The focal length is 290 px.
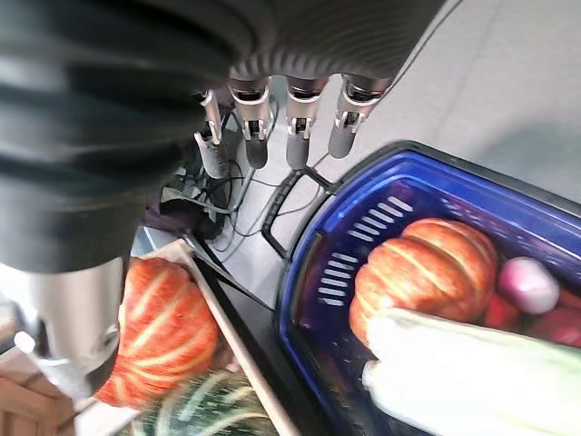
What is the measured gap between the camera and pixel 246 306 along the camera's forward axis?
463mm

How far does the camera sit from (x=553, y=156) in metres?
0.57

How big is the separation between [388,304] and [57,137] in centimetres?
40.4

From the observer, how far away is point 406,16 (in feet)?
0.22

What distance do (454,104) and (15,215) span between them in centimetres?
91.2

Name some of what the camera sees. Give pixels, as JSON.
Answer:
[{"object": "reddish onion", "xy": [530, 283]}, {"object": "orange pumpkin", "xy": [423, 278]}]

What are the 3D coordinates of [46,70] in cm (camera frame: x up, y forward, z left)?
(2.2, 3.9, 3.2)

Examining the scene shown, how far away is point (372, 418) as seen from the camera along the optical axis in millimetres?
350

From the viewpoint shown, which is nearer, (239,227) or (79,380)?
(79,380)

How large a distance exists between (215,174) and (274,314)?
0.32 metres

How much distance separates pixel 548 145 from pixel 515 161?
61 millimetres

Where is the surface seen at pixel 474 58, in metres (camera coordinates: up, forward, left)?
(0.445, 0.724, -0.506)

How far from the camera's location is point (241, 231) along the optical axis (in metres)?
1.21

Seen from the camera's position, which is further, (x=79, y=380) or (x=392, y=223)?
(x=392, y=223)

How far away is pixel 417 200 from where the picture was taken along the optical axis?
1.339 ft

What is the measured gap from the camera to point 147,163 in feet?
0.19

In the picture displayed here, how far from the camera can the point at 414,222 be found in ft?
1.44
